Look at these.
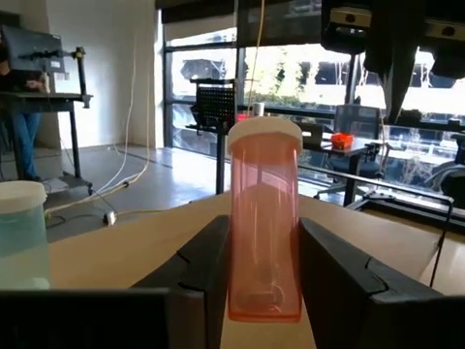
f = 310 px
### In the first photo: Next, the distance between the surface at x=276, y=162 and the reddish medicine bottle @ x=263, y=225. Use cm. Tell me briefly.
Close to 2.2 cm.

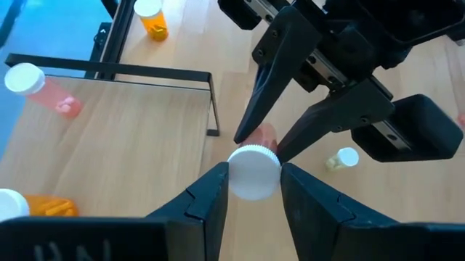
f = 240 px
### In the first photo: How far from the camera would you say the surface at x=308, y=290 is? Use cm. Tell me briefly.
Maybe 8.9 cm.

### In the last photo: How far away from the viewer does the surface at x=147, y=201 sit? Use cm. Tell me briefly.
22.9 cm from the camera.

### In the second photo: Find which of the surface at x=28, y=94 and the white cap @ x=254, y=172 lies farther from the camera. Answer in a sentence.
The surface at x=28, y=94 lies farther out.

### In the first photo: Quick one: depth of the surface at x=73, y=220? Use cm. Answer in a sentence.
It's 260.7 cm away.

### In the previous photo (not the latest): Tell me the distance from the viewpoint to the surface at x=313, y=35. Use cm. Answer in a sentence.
It's roughly 368.8 cm from the lens.

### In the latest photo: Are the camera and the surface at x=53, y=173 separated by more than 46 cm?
No

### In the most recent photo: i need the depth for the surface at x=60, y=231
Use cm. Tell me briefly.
Maybe 3.4 cm.

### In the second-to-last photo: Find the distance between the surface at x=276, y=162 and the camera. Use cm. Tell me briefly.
Looks like 10.4 cm.

